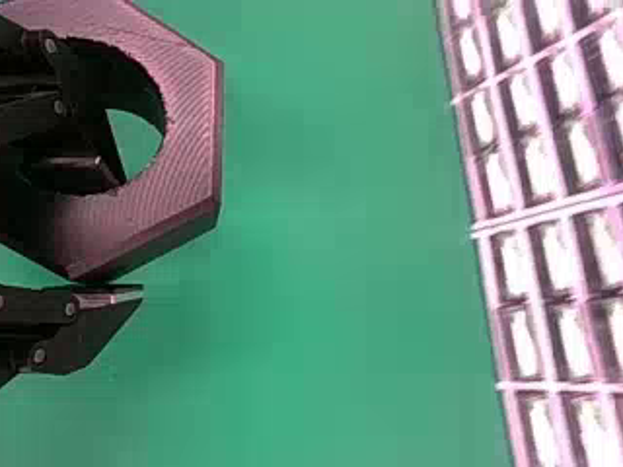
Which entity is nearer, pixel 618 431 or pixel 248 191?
pixel 248 191

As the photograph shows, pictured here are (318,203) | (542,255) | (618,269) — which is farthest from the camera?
(542,255)

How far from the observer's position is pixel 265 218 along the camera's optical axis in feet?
0.985

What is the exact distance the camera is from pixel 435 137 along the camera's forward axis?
1.539ft

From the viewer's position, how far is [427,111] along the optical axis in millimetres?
472

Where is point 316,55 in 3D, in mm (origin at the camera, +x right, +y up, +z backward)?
(5, 161, -381)

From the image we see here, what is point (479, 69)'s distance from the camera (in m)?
0.488

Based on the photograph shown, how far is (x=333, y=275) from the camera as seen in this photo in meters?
0.326

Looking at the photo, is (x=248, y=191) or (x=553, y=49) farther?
(x=553, y=49)

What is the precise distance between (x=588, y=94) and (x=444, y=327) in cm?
26.1

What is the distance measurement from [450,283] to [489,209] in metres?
0.104

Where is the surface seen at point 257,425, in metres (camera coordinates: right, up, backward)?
(-0.033, -0.119, -0.259)

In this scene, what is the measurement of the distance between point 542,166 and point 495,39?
16.5cm

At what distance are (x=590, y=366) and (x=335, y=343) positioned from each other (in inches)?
9.52

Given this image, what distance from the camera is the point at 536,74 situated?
43.9 centimetres

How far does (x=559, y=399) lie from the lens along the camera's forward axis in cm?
38.6

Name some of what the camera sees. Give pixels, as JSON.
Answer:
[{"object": "nut", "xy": [189, 146]}]

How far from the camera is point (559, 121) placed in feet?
1.357
